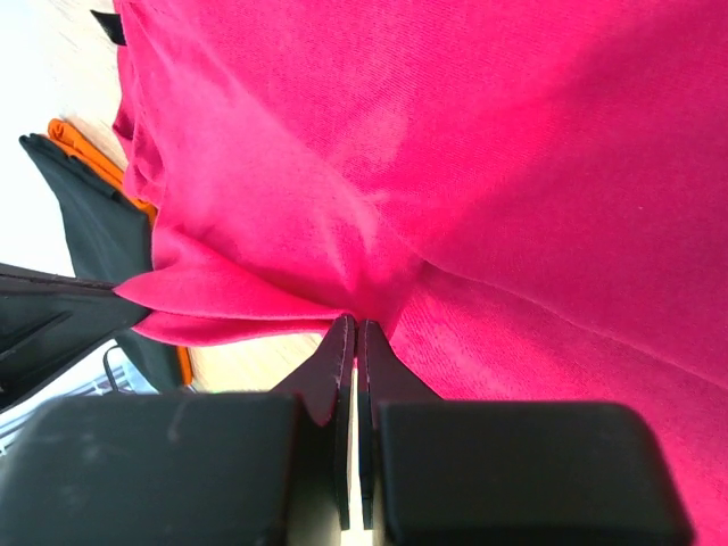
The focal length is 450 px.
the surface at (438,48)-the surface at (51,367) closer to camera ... the surface at (438,48)
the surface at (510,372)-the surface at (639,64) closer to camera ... the surface at (639,64)
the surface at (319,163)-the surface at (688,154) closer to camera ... the surface at (688,154)
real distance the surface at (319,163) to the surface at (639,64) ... 0.104 m
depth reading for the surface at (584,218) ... 0.107 m
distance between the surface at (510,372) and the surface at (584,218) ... 0.057 m
